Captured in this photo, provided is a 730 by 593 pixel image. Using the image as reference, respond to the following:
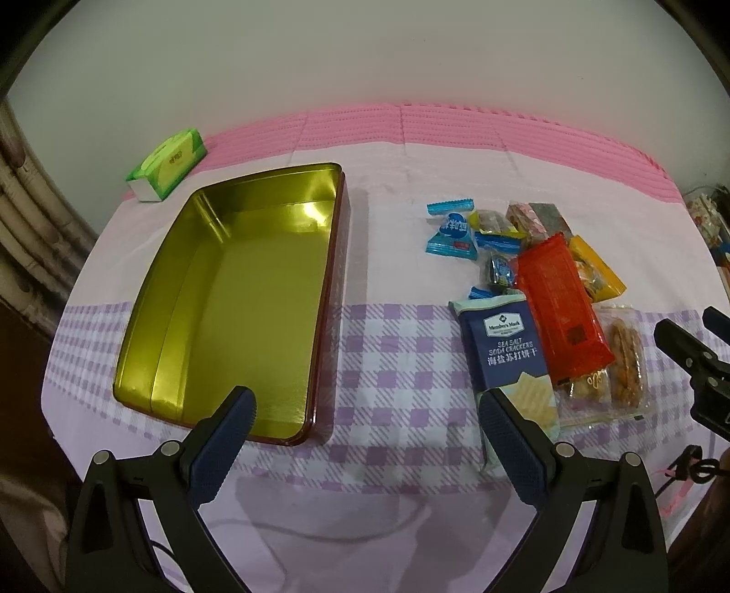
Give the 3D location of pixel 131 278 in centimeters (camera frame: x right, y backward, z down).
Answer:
(-29.9, -26.5, -3.9)

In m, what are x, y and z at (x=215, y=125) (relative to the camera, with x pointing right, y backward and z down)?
(-0.297, -0.410, -0.363)

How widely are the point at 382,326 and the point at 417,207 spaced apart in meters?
0.132

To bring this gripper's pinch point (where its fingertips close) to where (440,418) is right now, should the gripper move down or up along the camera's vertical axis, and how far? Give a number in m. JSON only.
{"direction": "down", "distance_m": 0.037}

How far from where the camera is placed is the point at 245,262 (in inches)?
9.75

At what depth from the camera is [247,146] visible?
0.377 meters

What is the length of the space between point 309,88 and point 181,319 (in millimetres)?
416

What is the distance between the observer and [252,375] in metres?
0.196

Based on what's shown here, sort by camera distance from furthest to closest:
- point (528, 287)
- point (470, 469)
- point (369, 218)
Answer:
point (369, 218)
point (528, 287)
point (470, 469)

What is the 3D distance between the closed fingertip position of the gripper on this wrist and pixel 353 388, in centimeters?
5.8

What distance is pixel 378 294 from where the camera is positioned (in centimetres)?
21.8

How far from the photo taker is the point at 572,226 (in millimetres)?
235

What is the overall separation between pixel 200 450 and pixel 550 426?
0.619ft

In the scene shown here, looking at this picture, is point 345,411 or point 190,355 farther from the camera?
point 190,355

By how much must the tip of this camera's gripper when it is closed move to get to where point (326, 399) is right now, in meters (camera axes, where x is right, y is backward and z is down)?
(-0.026, -0.053, 0.027)

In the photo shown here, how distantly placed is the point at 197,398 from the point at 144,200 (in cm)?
39.8

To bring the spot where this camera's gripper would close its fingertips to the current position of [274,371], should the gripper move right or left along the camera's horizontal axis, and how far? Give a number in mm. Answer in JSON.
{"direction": "left", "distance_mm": 67}

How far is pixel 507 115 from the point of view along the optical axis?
0.353 m

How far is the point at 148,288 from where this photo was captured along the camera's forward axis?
19.6 cm

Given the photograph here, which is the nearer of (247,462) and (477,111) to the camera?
(247,462)

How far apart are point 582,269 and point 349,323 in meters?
0.194

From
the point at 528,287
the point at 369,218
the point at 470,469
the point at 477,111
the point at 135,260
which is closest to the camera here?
the point at 470,469

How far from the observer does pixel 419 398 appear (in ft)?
0.580

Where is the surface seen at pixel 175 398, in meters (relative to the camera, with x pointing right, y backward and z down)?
(-0.161, -0.190, 0.077)

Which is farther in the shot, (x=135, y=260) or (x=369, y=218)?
(x=135, y=260)

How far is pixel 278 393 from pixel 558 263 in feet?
0.755

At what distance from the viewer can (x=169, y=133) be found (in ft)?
1.327
